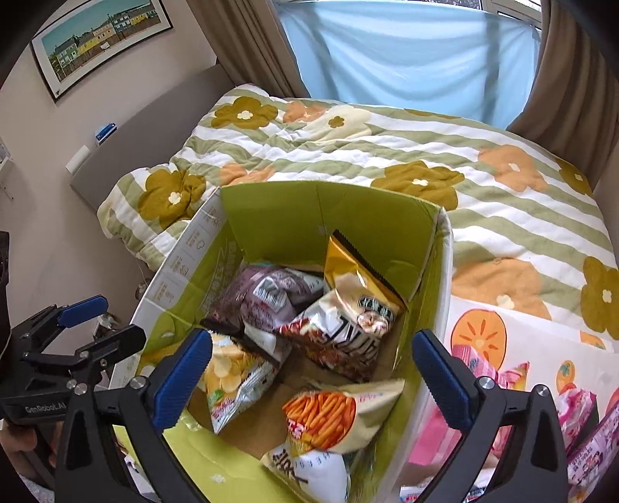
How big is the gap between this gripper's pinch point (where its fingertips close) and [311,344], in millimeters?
69

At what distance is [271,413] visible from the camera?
0.734ft

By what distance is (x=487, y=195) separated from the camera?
52.3 cm

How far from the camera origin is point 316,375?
0.787 ft

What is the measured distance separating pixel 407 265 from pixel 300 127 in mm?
884

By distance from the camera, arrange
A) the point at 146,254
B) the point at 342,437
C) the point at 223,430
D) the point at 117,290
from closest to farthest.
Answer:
the point at 342,437
the point at 223,430
the point at 146,254
the point at 117,290

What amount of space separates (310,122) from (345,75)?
1.742 feet

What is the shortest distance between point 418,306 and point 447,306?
79 mm

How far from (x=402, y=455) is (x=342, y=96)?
1540 millimetres

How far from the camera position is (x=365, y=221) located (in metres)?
0.227

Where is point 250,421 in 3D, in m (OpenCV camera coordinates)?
(-0.067, 0.179, 0.222)

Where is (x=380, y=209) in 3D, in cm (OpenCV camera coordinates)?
(6.4, -5.0, 20.8)

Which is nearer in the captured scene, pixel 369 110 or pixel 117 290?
pixel 369 110

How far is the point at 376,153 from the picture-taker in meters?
0.720

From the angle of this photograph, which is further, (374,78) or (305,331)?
(374,78)

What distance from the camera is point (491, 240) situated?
44.5 centimetres

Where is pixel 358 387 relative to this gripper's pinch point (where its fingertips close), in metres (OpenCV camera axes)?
(0.038, 0.063, 0.042)

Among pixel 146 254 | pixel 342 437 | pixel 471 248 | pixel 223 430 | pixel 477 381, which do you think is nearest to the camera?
pixel 477 381

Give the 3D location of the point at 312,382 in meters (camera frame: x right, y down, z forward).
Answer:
(0.003, 0.128, 0.235)

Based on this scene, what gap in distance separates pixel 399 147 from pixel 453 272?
0.505 m

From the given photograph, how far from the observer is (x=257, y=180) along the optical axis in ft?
2.575

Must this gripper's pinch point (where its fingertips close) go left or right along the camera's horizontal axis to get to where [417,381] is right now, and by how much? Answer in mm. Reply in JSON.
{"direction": "right", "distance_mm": 67}

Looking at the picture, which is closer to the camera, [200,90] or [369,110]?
[369,110]

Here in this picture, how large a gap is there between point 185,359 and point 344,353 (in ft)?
0.466

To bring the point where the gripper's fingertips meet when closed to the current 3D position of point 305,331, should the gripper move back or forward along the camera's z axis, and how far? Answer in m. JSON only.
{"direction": "forward", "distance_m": 0.059}

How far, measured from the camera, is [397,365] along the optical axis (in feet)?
0.692

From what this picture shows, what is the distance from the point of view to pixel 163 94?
79.4 cm
